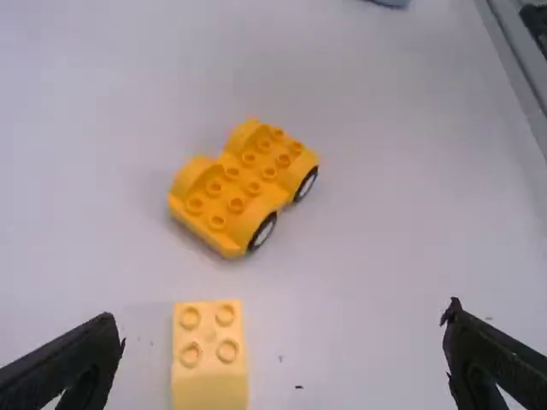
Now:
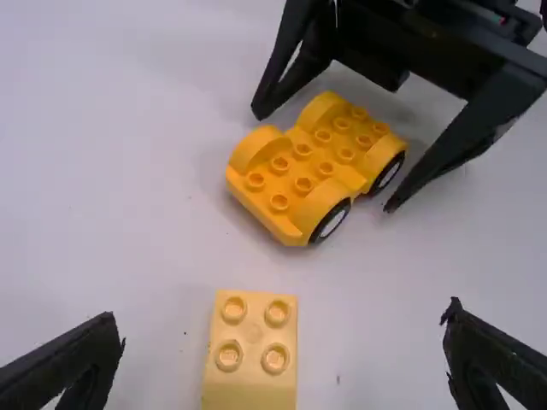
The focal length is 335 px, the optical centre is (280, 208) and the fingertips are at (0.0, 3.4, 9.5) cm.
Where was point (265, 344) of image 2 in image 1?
[219, 341]
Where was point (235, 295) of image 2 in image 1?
[190, 305]
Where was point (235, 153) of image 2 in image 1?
[175, 182]
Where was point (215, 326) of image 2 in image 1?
[177, 333]
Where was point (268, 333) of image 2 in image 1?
[220, 331]
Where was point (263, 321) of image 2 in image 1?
[215, 323]
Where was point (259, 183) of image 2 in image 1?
[198, 207]
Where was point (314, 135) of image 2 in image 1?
[242, 158]
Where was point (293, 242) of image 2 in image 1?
[233, 254]
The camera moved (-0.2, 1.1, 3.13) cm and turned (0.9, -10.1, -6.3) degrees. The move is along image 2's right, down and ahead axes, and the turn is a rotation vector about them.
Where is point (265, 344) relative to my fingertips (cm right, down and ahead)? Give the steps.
In image 1: (219, 341)
Lens distortion: small
Corrected for the turn = (219, 341) rotated by (-0.9, 10.1, 6.3) degrees = (264, 340)
Parallax in y = 340 − 344 = -4 px, too small to triangulate
Depth ≈ 11.8 cm
Right of the camera = (x − centre x) × depth ÷ focal length = (265 − 280) × 11.8 ÷ 335 = -0.5 cm
Down from the camera = (y − centre y) × depth ÷ focal length = (344 − 208) × 11.8 ÷ 335 = 4.8 cm
Offset = (right, down, depth) − fingertips = (-0.5, 4.8, 11.8) − (0.0, 3.4, 9.5) = (-0.5, 1.4, 2.3) cm
Is that point where the fingertips would close? no
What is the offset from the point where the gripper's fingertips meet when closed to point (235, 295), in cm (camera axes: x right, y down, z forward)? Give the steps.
In image 1: (190, 305)
Lens distortion: small
Corrected for the turn = (190, 305) rotated by (-0.9, 10.1, 6.3) degrees = (241, 300)
Parallax in x = 241 − 235 = 6 px, too small to triangulate
Depth ≈ 12.5 cm
Right of the camera = (x − centre x) × depth ÷ focal length = (235 − 280) × 12.5 ÷ 335 = -1.7 cm
Down from the camera = (y − centre y) × depth ÷ focal length = (295 − 208) × 12.5 ÷ 335 = 3.2 cm
Offset = (right, down, depth) − fingertips = (-1.7, 3.2, 12.5) − (0.0, 3.4, 9.5) = (-1.7, -0.2, 3.0) cm
Is that point where the fingertips would close? no
